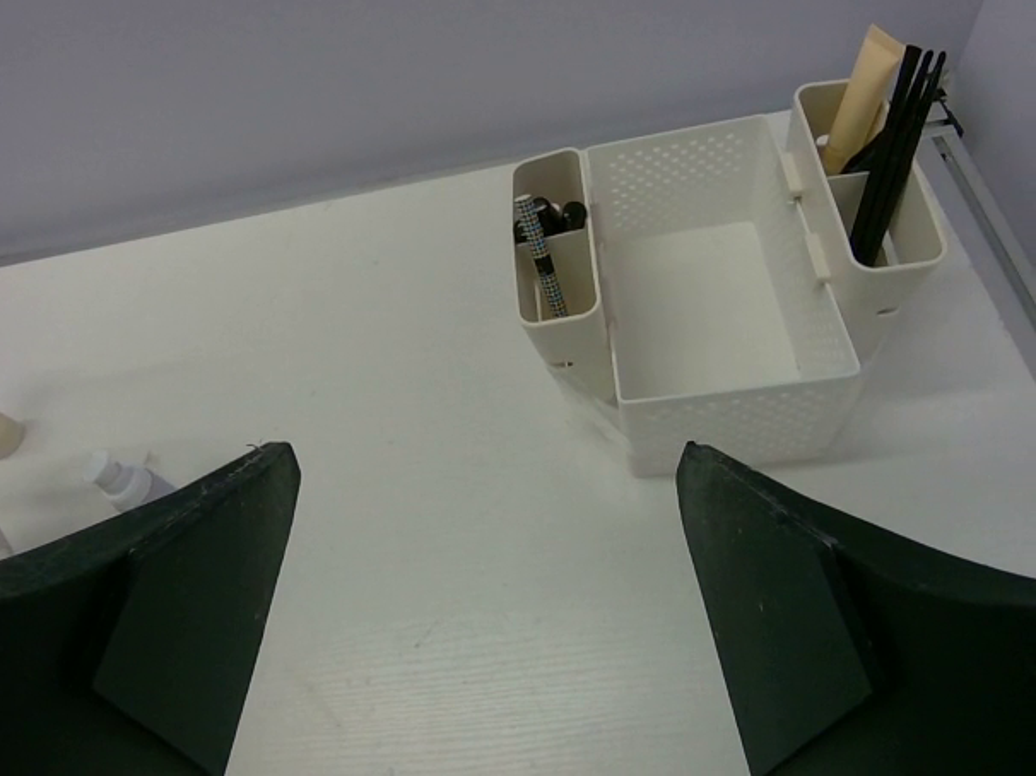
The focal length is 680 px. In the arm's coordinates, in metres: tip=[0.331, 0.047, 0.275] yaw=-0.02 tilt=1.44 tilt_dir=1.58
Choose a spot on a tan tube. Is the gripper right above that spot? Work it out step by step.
Tan tube: pixel (882, 53)
Going straight down, the gripper lands at: (604, 663)
Offset right in the image ~ 0.182 m
Offset up in the image ~ 0.255 m
Image right, in the arm's axes = (cos(yaw), sin(yaw)) = (cos(-0.02), sin(-0.02)) = (1.000, -0.020)
Image up, in the arm's axes = (-sin(yaw), cos(yaw)) = (0.020, 1.000)
Move = offset right * image right + offset up * image up = 0.182 * (1.000, -0.020) + 0.255 * (0.020, 1.000) = (0.187, 0.251) m
Goal = tip + move = (0.331, 0.047) + (0.187, 0.251) = (0.518, 0.298) m
Distance to move = sqrt(0.187**2 + 0.251**2) = 0.313 m
Lined up (within 0.02 m)? 0.313 >= 0.02, so no
